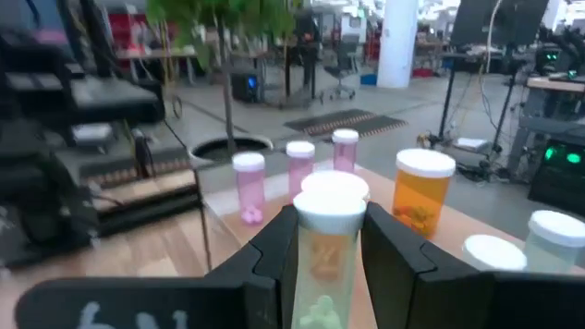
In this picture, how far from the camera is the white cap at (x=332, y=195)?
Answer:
around 11.3 cm
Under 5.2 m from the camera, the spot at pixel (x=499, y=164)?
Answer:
yes
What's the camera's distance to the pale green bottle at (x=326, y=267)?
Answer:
around 10.7 cm
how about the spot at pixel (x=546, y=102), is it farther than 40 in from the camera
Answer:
yes
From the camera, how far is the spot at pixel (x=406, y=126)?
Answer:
around 343.6 cm
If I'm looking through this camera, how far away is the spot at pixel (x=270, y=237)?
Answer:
around 7.7 cm
